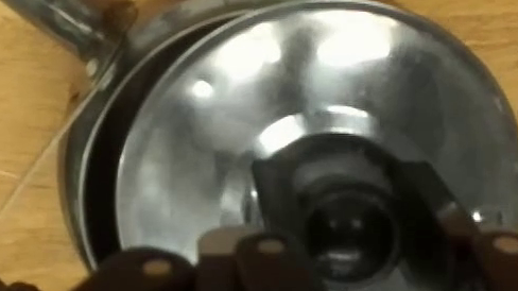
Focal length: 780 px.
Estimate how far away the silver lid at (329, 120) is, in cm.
17.8
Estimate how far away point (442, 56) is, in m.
0.17
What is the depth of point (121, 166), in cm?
17.5
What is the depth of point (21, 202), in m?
0.26
